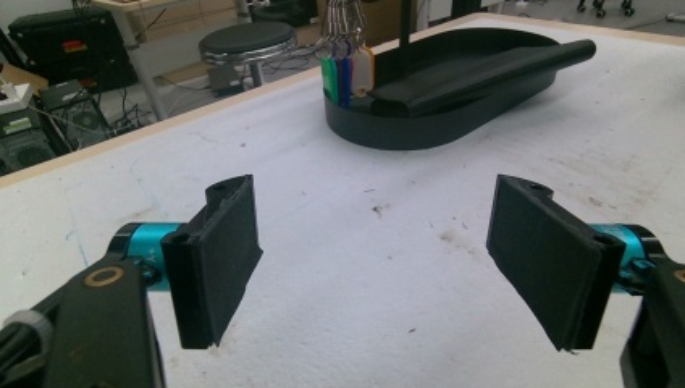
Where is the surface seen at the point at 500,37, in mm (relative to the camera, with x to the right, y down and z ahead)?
(206, -204, 455)

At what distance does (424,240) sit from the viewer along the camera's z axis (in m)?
0.22

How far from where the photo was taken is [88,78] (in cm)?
220.1

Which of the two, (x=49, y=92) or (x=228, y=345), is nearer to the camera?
(x=228, y=345)

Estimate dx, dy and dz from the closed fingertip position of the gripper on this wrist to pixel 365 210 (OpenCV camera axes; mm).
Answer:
(7, 4, 131)

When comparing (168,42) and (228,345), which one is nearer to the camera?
(228,345)

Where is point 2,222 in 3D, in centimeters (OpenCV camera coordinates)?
(-26.4, 2.2, 27.0)

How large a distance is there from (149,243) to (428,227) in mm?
180

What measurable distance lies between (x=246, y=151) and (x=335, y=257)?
15.7 cm

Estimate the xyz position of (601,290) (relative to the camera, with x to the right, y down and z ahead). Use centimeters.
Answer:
(5.2, 1.9, 6.9)

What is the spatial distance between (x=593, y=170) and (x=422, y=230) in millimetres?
145

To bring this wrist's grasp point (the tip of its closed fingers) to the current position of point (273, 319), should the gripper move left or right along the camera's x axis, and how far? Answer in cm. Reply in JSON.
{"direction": "left", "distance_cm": 4.6}

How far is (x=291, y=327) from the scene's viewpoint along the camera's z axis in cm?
17.9

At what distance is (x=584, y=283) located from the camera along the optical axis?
0.07m

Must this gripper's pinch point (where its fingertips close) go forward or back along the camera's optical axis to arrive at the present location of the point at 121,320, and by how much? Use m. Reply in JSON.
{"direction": "back", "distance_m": 0.061}

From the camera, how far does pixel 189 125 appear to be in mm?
375

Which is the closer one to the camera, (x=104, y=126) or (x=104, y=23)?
(x=104, y=126)

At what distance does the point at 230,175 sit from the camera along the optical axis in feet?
0.96

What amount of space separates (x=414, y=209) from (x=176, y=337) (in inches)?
6.34

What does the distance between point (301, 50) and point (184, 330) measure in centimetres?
281.3

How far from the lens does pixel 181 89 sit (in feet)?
7.25

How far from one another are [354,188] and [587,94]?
0.900 feet

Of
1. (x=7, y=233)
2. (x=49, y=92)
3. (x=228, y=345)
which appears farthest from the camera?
(x=49, y=92)

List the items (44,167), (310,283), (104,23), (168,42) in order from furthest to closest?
1. (104,23)
2. (168,42)
3. (44,167)
4. (310,283)

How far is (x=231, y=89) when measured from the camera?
2073 mm

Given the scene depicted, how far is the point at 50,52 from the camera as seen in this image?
6.755 ft

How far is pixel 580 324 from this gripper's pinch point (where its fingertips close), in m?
0.06
